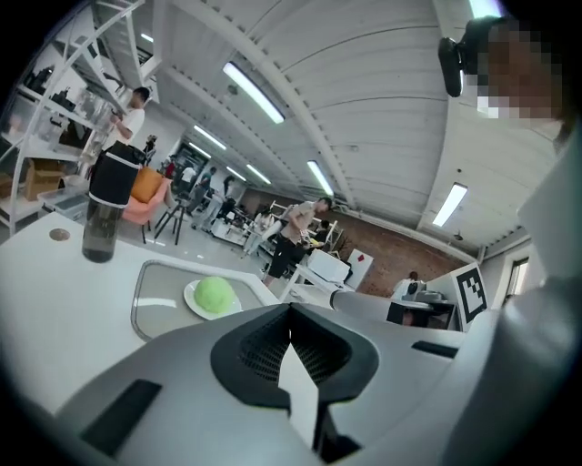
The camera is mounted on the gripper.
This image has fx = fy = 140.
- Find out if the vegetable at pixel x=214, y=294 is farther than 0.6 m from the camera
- no
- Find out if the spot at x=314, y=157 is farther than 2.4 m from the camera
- yes
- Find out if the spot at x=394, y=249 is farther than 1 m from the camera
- yes
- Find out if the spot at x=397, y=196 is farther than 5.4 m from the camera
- no
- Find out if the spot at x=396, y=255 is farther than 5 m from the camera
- no
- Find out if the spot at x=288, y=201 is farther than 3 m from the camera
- yes
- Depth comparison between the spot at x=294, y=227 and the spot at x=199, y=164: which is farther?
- the spot at x=199, y=164
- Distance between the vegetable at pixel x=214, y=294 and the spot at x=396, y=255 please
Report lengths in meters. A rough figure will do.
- 4.0 m
